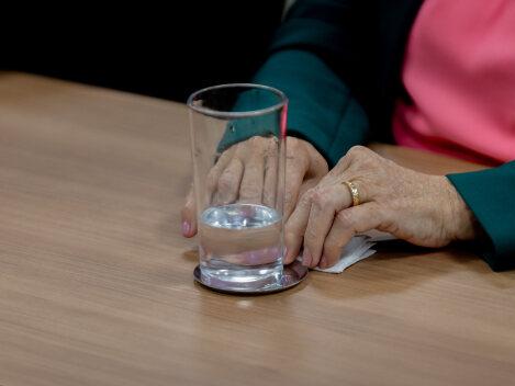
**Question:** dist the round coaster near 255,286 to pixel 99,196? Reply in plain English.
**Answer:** Measured in 3D, the distance from the round coaster near 255,286 to pixel 99,196 is 20.5 cm.

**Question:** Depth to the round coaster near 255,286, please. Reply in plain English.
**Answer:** The round coaster near 255,286 appears at a camera distance of 111.6 cm.

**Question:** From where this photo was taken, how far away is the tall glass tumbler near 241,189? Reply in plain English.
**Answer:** The tall glass tumbler near 241,189 has a depth from the camera of 112.7 cm.

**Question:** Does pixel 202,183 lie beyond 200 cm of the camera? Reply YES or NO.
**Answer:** NO

